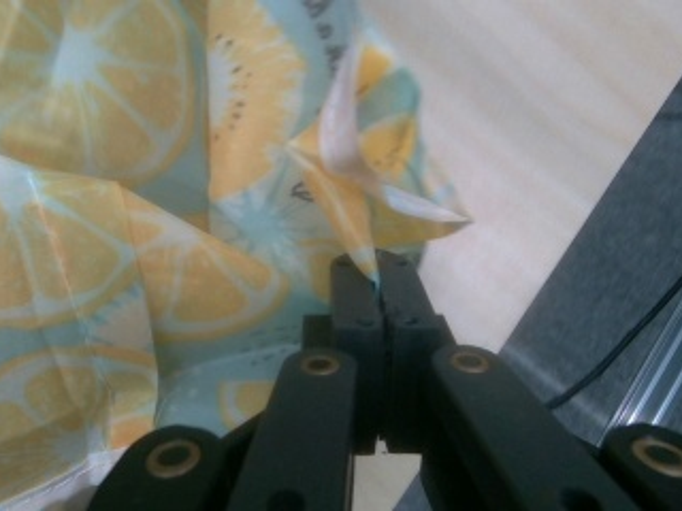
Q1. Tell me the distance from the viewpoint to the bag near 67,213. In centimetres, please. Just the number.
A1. 10.1

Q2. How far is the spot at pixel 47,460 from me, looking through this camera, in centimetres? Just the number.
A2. 10.2

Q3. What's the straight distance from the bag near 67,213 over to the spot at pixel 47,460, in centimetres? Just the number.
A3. 5.6

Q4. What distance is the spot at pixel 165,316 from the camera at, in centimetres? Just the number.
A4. 10.8

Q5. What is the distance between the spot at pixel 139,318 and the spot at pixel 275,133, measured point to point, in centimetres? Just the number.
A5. 6.0

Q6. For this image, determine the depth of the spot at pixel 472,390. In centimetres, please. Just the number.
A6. 6.4

